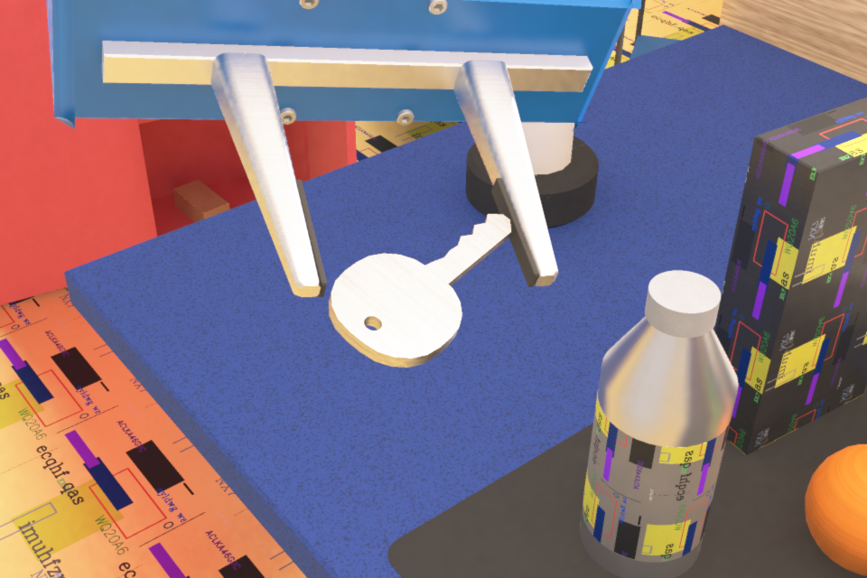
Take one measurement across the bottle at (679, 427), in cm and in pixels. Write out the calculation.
True size ≈ 5.8 cm
Opposite edges: (595, 415), (727, 434)
Size in pixels = √((727 − 595)² + (434 − 415)²) = 133 px
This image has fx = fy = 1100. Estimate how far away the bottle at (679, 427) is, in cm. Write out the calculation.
Depth = focal length × true size / size in pixels = 1100 × 5.8 / 133 = 48.0 cm
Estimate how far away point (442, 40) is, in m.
0.295
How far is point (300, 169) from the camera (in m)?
2.029
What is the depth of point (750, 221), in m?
0.540
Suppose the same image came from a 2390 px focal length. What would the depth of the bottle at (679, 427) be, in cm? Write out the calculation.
Depth = focal length × true size / size in pixels = 2390 × 5.8 / 133 = 104.2 cm
